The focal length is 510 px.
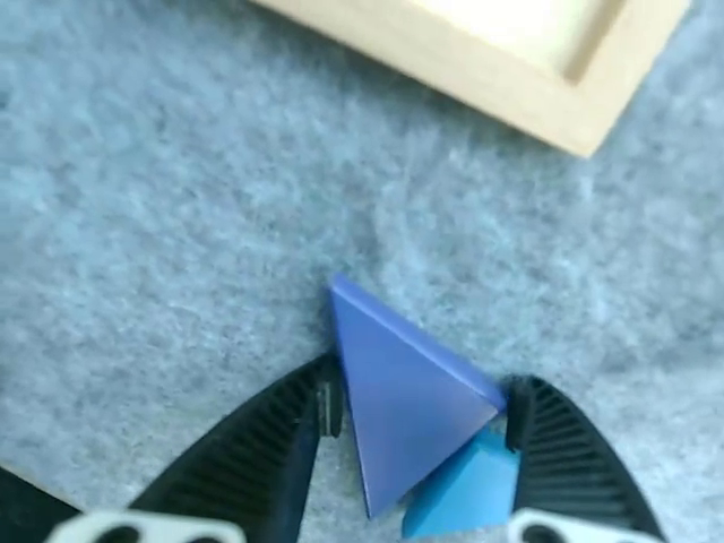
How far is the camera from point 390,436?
107 millimetres

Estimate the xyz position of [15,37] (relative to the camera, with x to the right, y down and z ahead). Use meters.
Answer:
(-0.062, -0.040, 0.087)

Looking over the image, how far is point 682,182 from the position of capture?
0.095 meters

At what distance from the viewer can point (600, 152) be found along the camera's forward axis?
0.306 feet

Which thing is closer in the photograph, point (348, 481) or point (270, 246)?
point (270, 246)

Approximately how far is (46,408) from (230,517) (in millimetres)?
69

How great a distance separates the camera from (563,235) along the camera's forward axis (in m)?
0.099

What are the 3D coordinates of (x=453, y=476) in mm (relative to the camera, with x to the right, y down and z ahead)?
(17, 45, 111)

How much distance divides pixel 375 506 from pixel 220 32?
100 mm

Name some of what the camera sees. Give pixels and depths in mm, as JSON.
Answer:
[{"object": "wooden tray", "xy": [453, 78], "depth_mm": 81}, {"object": "counter", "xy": [171, 226], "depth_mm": 101}, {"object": "blue triangle", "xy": [401, 413], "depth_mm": 105}]

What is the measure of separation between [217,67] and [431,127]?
3.9 centimetres

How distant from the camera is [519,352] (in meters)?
0.110

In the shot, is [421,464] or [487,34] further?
[421,464]

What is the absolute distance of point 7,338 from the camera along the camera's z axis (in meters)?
0.111

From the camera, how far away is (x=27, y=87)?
9.1cm

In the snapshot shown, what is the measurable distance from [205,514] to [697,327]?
101 mm

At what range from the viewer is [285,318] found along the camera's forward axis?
0.108 m

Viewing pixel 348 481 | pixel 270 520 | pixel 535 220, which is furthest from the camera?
pixel 348 481
